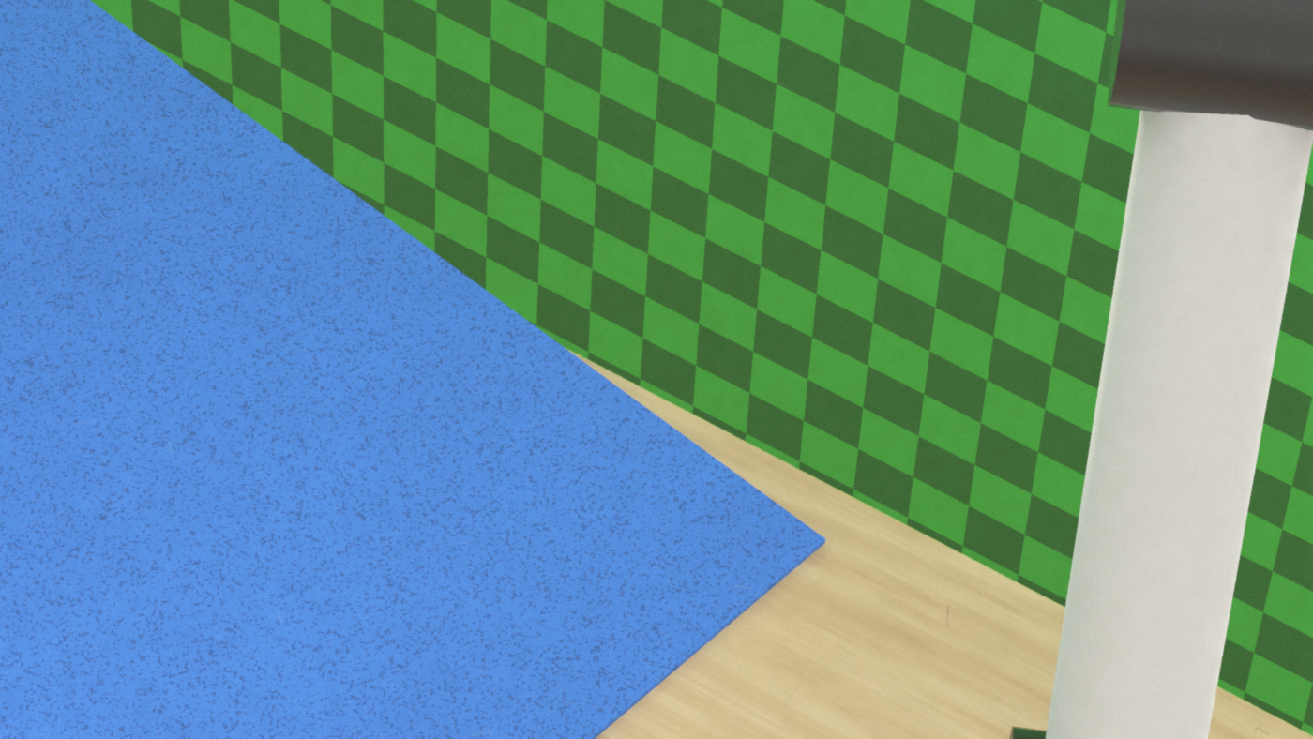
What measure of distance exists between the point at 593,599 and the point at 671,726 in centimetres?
6.8

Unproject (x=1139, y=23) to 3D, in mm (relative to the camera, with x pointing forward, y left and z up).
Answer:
(1466, -150, 107)

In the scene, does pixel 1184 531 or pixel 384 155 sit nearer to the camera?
pixel 1184 531

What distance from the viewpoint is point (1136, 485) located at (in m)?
1.571

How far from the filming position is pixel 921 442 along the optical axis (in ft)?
8.188

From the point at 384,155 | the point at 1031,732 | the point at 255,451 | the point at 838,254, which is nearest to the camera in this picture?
the point at 1031,732

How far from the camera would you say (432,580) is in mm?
1896

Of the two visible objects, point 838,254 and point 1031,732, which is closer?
point 1031,732

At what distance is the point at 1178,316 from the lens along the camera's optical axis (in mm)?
1531

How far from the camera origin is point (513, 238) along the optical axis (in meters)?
2.583

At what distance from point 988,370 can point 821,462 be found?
0.164m

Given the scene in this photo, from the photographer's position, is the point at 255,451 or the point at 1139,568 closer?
the point at 1139,568

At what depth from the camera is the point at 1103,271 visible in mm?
2323

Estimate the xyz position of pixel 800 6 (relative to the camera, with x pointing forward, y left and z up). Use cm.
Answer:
(232.1, -7.1, 17.9)

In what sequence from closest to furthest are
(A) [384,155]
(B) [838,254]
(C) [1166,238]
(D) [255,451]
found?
(C) [1166,238], (D) [255,451], (B) [838,254], (A) [384,155]

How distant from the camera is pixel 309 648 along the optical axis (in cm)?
187.1

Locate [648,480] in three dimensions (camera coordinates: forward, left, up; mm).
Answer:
(1934, 3, -46)

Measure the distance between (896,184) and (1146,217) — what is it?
847 millimetres

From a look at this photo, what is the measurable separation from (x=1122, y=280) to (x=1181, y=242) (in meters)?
0.035

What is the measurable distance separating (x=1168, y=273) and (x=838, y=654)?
397 mm

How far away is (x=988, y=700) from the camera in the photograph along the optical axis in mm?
1872

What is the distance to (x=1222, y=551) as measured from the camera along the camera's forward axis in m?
1.589
